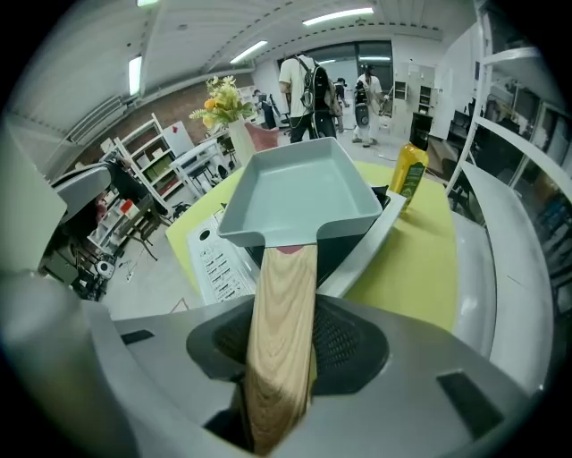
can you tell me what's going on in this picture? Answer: a gripper is holding a pale tray-like pan by its wood-look handle over a yellow-green table, in a busy workshop-like room with people in the background.
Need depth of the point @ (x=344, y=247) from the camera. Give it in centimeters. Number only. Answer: 16.3
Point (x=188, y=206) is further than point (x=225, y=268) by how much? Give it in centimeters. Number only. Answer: 124.4
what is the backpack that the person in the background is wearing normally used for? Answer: it's for carrying your stuff around on your back.
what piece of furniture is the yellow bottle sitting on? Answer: the yellow-green table
